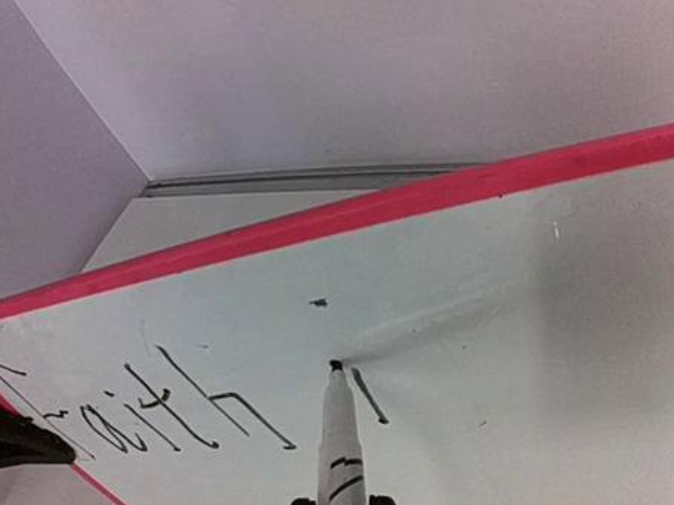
[request] the marker at (339, 458) vs the short slanted stroke at (370, 396), which is further away
[reply] the short slanted stroke
[request] Could you tell me how far apart the short slanted stroke at (370, 396) and the marker at (339, 458) really are (centimetres)? Round it. Spell it out.
[reply] six centimetres
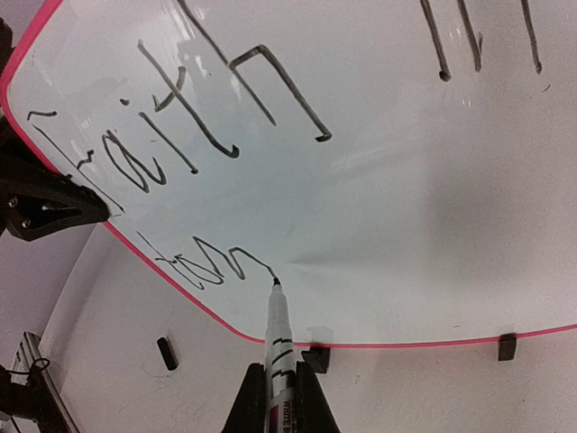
[request] pixel (370, 167) vs the cap at (164, 352), which is further away
[reply] the cap at (164, 352)
[request] Could you tell me how far apart the cap at (164, 352) and the whiteboard at (388, 180) really are (centimetres)? Round it. Spell it out.
[reply] thirty-four centimetres
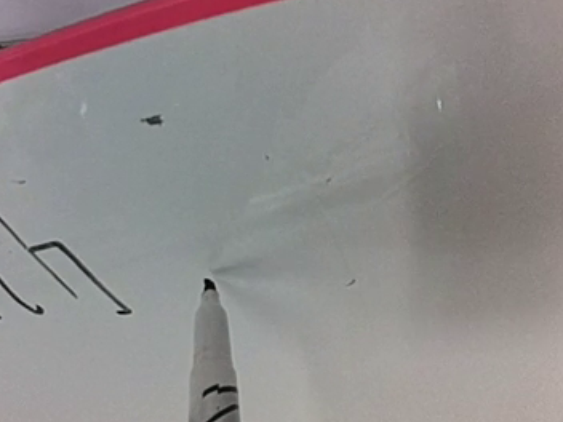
[request] pixel (29, 0) vs pixel (482, 8), which is further away
[reply] pixel (29, 0)
[request] Could you tell me how far apart pixel (397, 245) and the marker at (208, 378) really are (centimetres)? Round it. Spell it out.
[reply] six centimetres
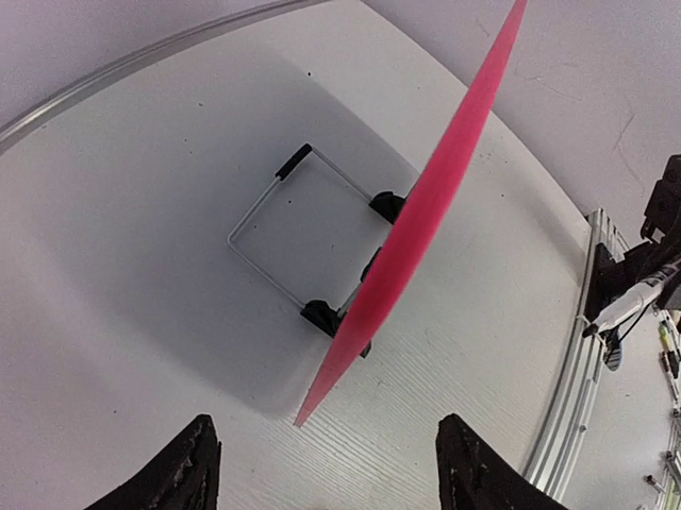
[request] pixel (62, 347) vs pixel (335, 170), which is further away
[reply] pixel (335, 170)
[request] Could you tell me how far apart pixel (335, 170) and pixel (353, 133) really are (centimetres)? Round it. Spell it out.
[reply] seven centimetres
